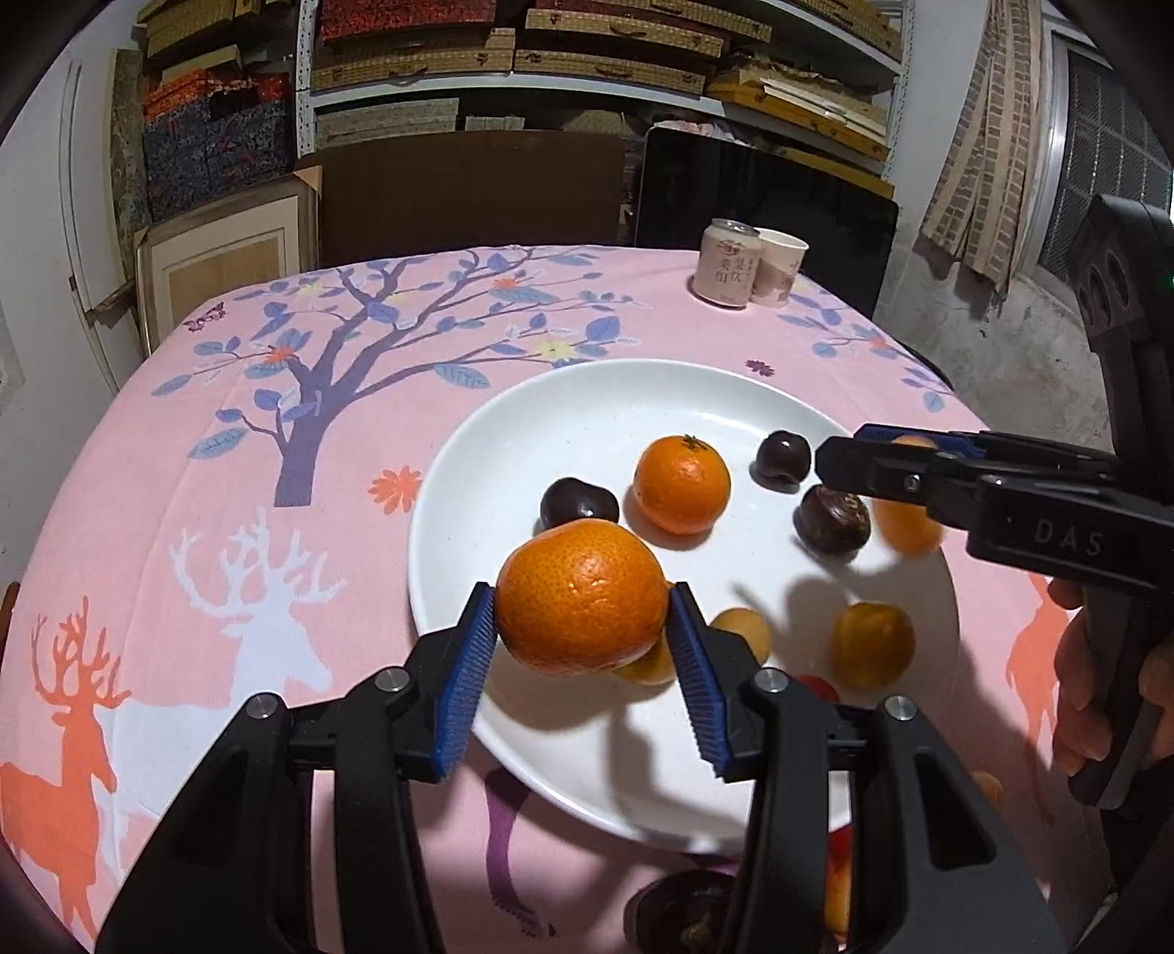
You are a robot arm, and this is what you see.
Q: After a horizontal flip of the image, would the brown wrinkled fruit seen at [833, 519] sit on the right side of the tangerine seen at [579, 599]?
A: No.
Q: If a robot misplaced the brown wrinkled fruit seen at [833, 519] onto the tangerine seen at [579, 599]'s location, which direction in the image fixes it, left or right?
A: Right.
